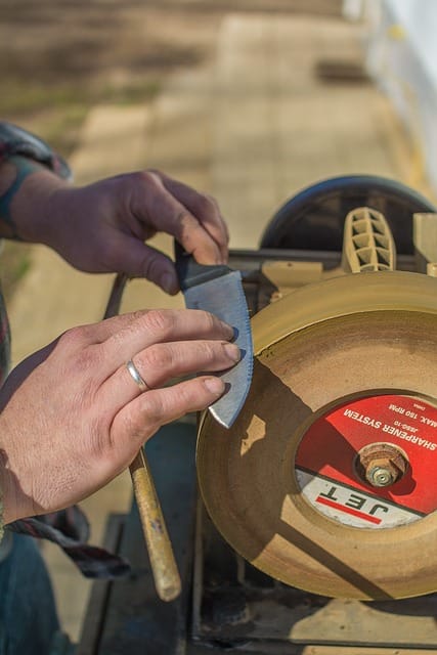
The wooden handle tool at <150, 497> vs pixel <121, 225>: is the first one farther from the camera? No
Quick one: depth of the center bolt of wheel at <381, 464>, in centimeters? It's about 87.0 centimeters away.
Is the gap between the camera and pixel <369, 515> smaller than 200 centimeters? Yes
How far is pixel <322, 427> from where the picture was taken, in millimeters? Estimated at 863 millimeters.
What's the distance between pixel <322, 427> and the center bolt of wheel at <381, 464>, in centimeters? 5.2 centimeters or so.
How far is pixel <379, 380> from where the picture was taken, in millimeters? That's 827 millimeters.
